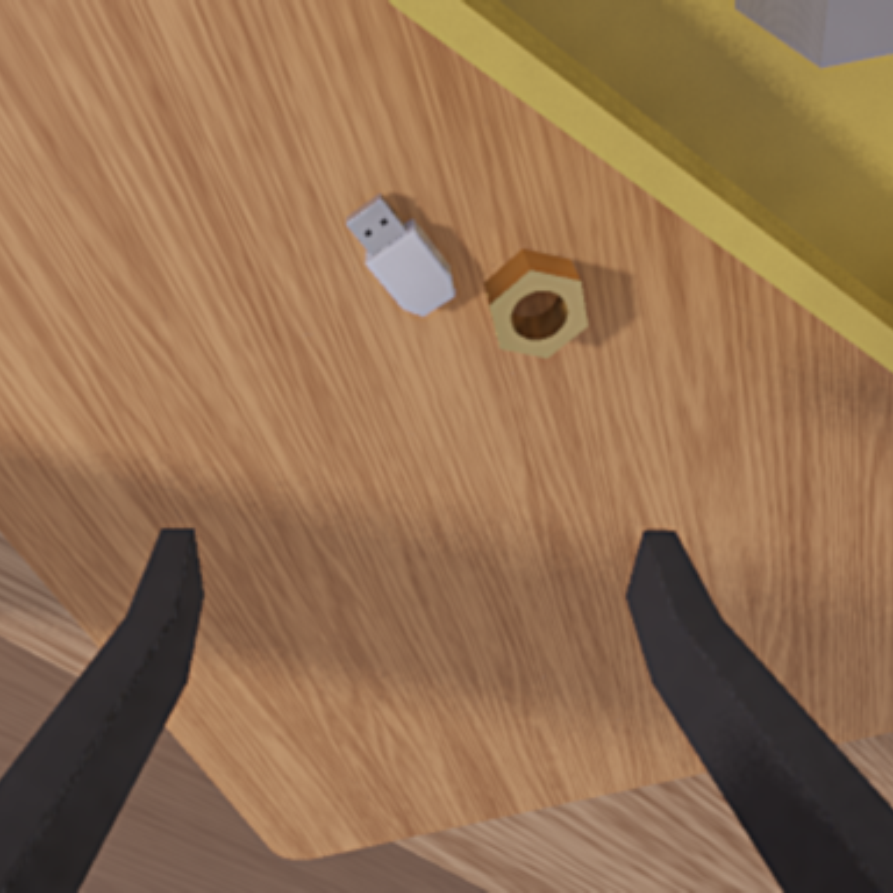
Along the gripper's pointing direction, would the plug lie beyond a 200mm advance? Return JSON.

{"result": false}

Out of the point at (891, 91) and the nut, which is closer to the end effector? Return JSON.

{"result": "nut"}

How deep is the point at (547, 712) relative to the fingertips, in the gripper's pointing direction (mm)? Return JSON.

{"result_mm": 126}

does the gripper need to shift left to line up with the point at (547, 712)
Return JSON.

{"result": false}

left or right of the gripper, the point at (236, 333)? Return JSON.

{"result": "left"}

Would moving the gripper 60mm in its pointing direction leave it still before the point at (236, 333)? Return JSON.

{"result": true}

